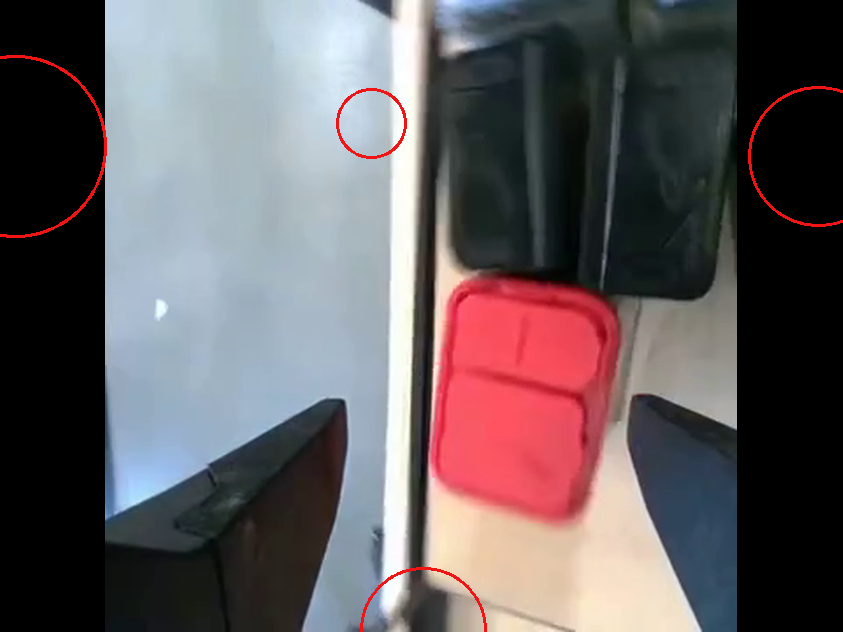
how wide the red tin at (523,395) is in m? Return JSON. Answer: {"value_m": 0.044}
